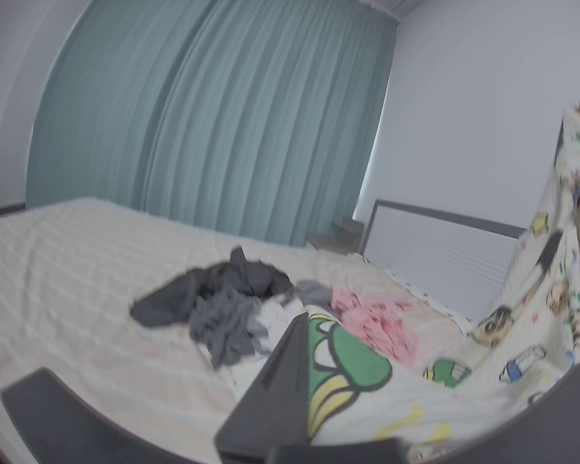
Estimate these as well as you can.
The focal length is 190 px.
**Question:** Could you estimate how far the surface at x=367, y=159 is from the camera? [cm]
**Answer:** 152.8 cm

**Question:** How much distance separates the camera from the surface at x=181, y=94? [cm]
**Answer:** 113.3 cm

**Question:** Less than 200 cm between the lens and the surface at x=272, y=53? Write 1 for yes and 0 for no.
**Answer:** 1

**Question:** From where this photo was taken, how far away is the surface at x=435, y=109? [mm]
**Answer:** 844 mm

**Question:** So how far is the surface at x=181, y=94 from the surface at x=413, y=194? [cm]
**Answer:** 174.2 cm

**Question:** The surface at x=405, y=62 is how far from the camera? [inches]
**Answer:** 43.9 in

